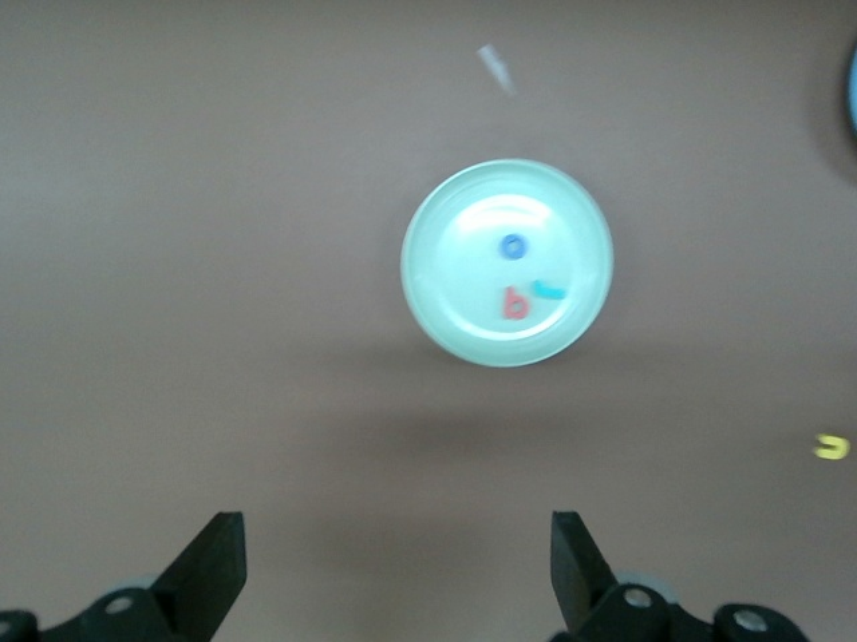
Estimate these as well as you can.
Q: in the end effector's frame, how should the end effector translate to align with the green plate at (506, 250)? 0.082 meters right, 0.106 meters up
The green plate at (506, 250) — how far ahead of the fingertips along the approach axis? 0.356 meters
